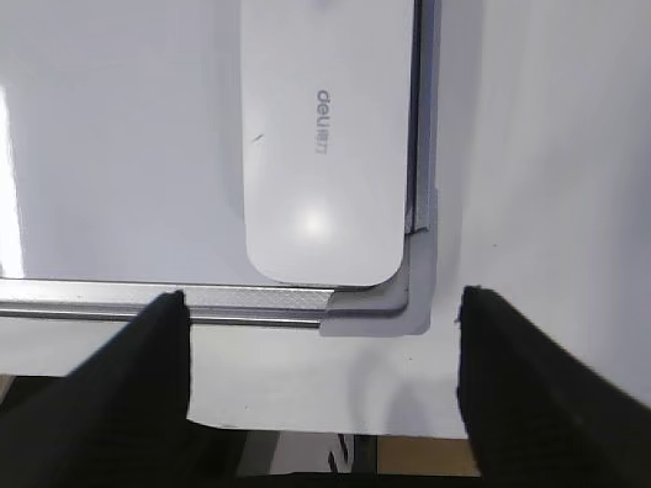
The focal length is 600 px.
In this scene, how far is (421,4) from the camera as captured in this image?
233mm

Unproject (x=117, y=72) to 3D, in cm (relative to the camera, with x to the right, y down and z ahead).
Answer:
(-8.7, -7.2, 25.0)

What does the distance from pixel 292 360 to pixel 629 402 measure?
22.1 centimetres

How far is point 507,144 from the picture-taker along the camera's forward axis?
0.829 feet

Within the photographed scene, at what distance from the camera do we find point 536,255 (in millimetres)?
265

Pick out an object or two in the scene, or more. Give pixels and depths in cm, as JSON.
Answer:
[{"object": "eraser", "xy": [328, 101], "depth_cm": 21.4}]

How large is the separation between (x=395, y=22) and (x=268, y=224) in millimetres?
87

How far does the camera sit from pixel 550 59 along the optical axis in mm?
241

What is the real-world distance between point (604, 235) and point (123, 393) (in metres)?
0.23

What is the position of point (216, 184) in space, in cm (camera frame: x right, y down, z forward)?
(-4.7, -2.6, 26.0)

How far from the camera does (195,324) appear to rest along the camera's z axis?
0.905 ft

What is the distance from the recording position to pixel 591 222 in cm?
25.8

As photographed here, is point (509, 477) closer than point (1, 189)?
Yes

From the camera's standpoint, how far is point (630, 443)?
72mm

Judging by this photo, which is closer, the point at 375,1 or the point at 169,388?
the point at 169,388

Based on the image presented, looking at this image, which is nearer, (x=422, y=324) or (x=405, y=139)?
(x=405, y=139)

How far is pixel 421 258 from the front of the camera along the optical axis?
254 mm

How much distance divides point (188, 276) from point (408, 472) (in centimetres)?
15.0
